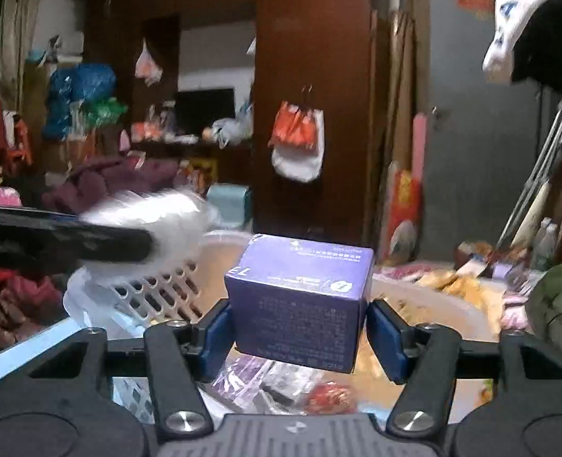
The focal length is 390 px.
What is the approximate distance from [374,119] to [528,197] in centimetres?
106.5

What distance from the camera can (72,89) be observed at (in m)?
2.711

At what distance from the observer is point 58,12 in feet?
9.465

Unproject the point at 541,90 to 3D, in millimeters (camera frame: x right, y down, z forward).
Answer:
(1624, -855, 1922)

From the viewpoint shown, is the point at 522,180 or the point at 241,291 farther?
the point at 522,180

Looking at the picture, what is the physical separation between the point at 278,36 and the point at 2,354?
2.335 meters

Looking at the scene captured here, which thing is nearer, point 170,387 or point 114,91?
point 170,387

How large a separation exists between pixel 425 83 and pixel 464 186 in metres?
0.709

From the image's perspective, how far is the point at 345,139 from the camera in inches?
87.66

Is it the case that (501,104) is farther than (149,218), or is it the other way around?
(501,104)

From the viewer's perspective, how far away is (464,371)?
8.2cm

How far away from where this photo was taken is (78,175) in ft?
3.478

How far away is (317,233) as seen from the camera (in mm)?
2440

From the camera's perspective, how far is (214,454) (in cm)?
5.0

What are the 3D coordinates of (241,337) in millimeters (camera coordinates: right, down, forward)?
(-13, 36, 126)

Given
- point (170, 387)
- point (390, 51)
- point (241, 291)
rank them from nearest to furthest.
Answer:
point (170, 387)
point (241, 291)
point (390, 51)

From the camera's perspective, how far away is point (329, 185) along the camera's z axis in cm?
233.5

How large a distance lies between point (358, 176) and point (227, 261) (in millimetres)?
1965

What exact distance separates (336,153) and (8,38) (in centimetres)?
312.8

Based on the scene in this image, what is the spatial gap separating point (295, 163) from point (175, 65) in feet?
5.331

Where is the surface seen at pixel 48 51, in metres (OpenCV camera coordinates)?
(-2.159, -1.584, 2.829)

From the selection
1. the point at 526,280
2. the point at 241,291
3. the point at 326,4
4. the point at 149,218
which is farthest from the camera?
the point at 326,4

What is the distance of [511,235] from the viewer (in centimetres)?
149.3
